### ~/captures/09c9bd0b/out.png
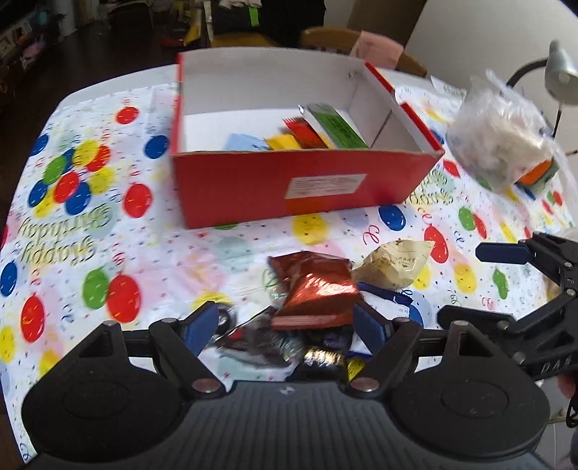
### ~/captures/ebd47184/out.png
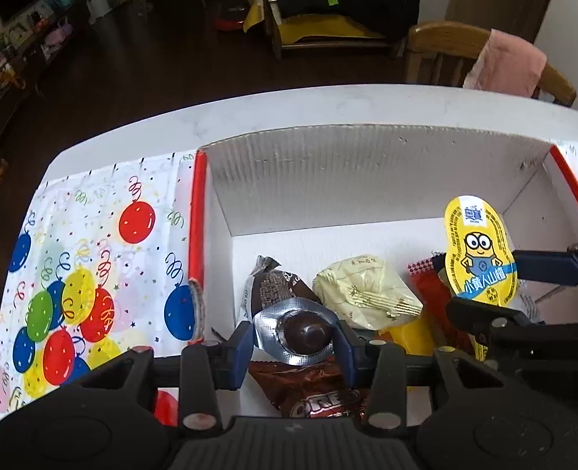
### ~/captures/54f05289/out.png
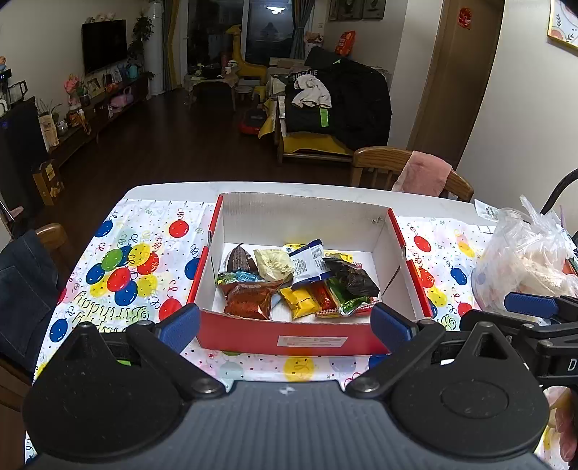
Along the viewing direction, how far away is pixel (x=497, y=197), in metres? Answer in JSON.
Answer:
{"answer_m": 0.874}
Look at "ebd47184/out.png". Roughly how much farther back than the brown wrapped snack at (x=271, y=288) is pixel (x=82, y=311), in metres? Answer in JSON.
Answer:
{"answer_m": 0.038}
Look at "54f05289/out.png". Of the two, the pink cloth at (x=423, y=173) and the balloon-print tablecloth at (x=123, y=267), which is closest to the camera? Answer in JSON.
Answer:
{"answer": "balloon-print tablecloth"}
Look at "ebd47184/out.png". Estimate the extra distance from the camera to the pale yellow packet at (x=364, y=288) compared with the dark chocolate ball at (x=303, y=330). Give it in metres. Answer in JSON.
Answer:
{"answer_m": 0.038}
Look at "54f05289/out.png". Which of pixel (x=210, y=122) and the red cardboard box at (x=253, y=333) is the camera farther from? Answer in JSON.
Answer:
{"answer": "pixel (x=210, y=122)"}
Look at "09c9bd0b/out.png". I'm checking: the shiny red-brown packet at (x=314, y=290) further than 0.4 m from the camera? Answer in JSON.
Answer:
{"answer": false}
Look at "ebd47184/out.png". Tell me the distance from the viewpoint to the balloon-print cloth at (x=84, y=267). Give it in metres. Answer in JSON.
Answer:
{"answer_m": 0.263}
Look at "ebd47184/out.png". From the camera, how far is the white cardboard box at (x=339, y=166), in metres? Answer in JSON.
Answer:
{"answer_m": 0.213}
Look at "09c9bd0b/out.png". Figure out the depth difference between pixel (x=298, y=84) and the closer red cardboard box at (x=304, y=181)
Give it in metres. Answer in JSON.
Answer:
{"answer_m": 0.121}
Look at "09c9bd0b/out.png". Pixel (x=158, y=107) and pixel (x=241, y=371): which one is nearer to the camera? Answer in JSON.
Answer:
{"answer": "pixel (x=241, y=371)"}
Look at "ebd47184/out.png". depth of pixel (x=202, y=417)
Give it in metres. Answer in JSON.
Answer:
{"answer_m": 0.060}
